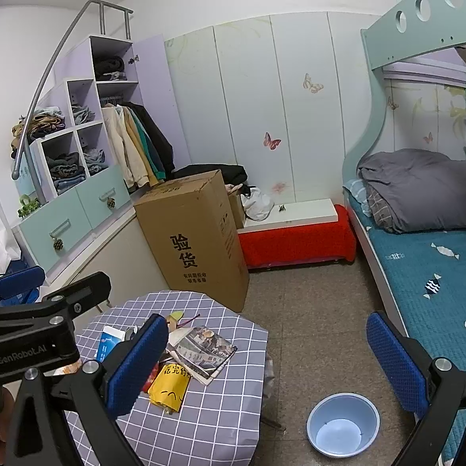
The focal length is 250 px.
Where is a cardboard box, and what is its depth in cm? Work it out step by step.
Position in the image: (234, 198)
Edge pixels: (233, 192), (242, 227)
Span in pixels = √((242 - 233)² + (227 - 192)²) = 36 px
Actual span ≈ 24.8 cm
Distance from the camera = focal length · actual span / span in pixels = 250 · 24.8 / 36 = 172.2 cm
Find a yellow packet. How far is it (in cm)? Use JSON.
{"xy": [168, 389], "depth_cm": 36.1}
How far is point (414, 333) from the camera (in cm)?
69.0
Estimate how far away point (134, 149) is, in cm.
121.5
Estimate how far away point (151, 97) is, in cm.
139.5
